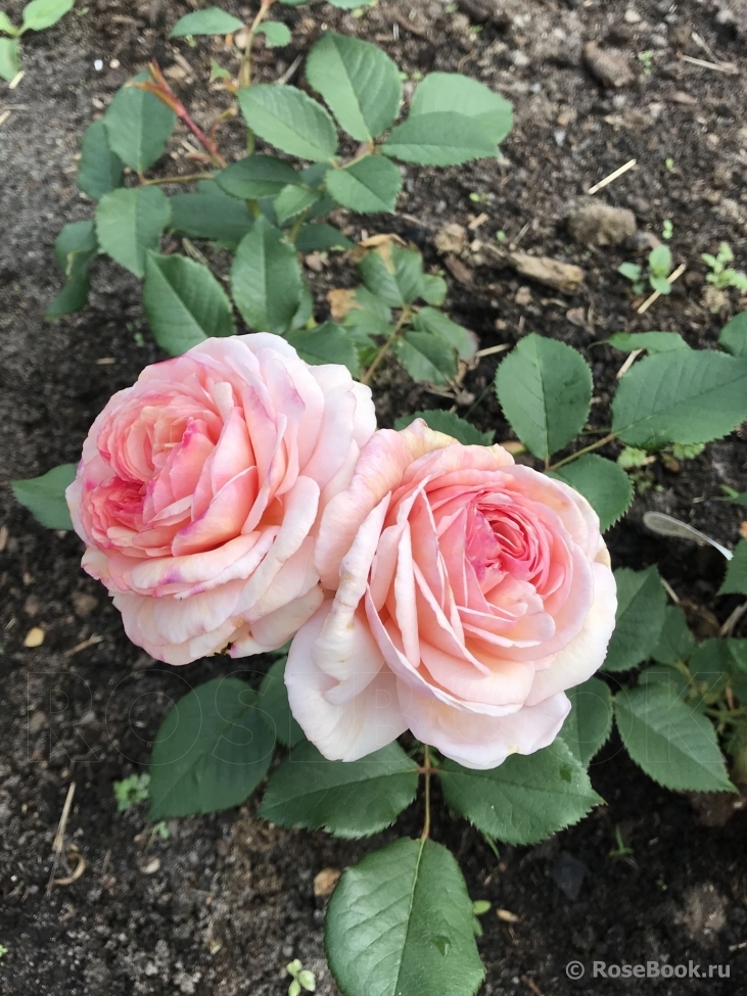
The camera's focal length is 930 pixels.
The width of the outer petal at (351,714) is 4.1 cm.
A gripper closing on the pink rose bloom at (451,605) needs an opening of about 9.4 cm.
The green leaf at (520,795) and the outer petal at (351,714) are 9.3 cm apart.
